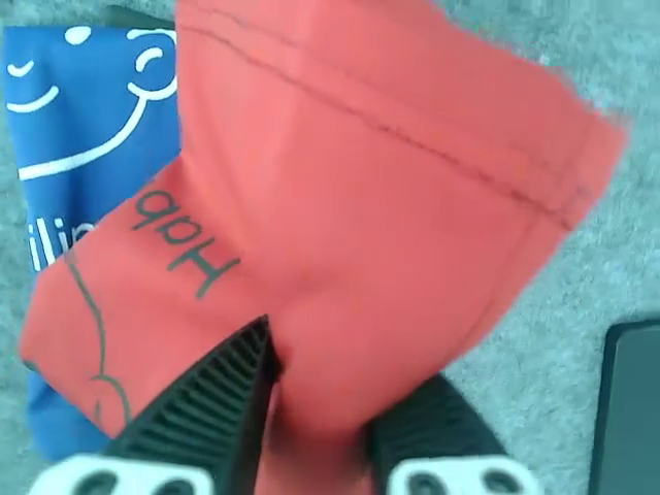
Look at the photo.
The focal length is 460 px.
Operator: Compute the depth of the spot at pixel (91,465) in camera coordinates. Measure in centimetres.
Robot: 7.3
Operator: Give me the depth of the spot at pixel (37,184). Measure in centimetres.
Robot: 17.7
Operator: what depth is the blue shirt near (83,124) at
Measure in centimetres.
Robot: 17.8
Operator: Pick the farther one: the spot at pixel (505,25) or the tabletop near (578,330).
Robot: tabletop near (578,330)
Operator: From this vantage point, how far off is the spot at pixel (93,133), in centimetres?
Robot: 18.0
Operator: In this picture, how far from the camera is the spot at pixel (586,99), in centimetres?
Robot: 25.7
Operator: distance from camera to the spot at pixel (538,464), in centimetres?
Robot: 30.4
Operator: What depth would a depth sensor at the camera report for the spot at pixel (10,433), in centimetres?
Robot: 22.3
